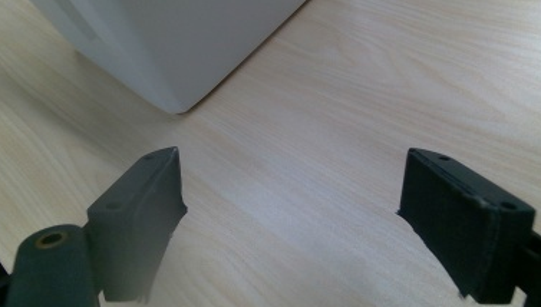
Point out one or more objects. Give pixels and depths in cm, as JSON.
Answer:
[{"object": "wooden table", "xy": [391, 82], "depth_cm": 20.3}]

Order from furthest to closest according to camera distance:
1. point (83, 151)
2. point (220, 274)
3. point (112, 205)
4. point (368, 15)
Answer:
point (368, 15) → point (83, 151) → point (220, 274) → point (112, 205)

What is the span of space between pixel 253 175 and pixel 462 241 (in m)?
0.12

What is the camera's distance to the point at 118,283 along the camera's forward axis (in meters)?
0.07

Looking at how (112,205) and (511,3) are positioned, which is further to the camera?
(511,3)

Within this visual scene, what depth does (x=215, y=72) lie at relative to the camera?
20.3 centimetres

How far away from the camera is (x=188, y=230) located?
17.0cm

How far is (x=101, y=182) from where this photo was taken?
0.19 meters

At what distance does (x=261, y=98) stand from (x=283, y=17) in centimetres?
7.0

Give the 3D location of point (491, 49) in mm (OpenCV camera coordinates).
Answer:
(145, -69, 206)

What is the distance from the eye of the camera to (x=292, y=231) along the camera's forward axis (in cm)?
16.3

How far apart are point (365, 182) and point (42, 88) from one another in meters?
0.26

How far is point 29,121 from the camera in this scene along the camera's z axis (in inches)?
8.91

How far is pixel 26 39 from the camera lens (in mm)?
277

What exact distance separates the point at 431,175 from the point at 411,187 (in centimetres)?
1.2

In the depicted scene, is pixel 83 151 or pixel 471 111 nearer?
pixel 471 111

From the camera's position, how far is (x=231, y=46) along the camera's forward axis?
20.2 cm

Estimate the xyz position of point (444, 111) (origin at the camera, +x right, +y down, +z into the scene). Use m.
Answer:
(0.104, -0.026, 0.188)
